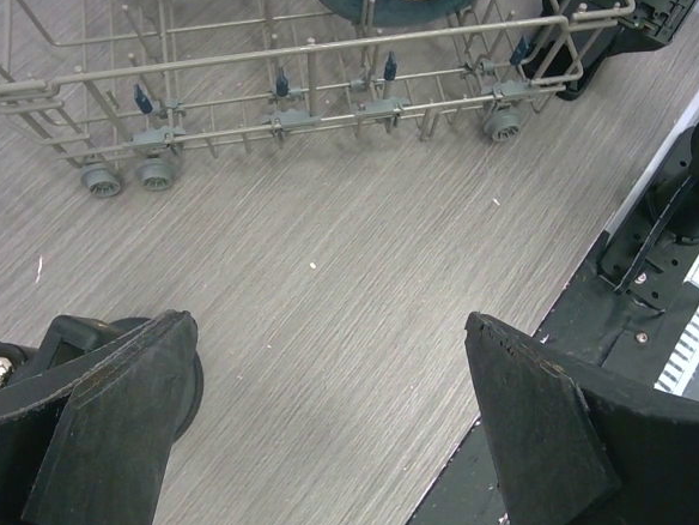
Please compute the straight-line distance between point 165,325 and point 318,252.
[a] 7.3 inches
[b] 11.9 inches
[b]
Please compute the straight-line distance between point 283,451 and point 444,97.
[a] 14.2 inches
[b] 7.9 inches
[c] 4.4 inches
[a]
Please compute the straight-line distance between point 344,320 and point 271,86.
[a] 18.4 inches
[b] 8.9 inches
[b]
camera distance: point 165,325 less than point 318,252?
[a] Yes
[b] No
[a]
